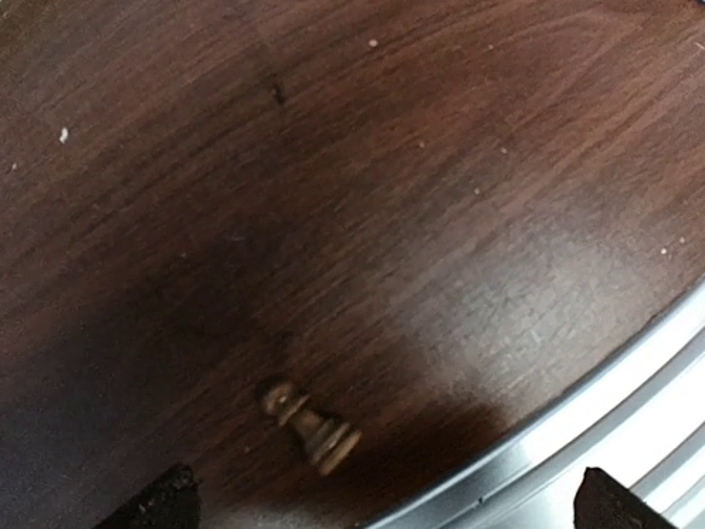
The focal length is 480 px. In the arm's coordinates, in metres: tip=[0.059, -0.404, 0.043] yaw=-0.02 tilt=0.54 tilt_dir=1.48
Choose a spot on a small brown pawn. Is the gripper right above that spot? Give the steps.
Small brown pawn: at (328, 437)
Spot straight below the gripper: (383, 454)
Gap right in the picture ≈ -0.015 m
Gap up in the picture ≈ 0.005 m
Picture right, in the arm's axes = (cos(yaw), sin(yaw)) = (cos(-0.02), sin(-0.02)) = (1.000, -0.020)
Picture up, in the arm's axes = (-sin(yaw), cos(yaw)) = (0.020, 1.000)
Move = gap right × picture right + gap up × picture up = -0.015 × (1.000, -0.020) + 0.005 × (0.020, 1.000) = (-0.015, 0.005) m
Goal = tip + move = (0.059, -0.404) + (-0.015, 0.005) = (0.044, -0.399) m
Distance to move = √((-0.015)² + 0.005²) = 0.016 m
Lined up (within 0.02 m)? 0.016 < 0.02, so yes
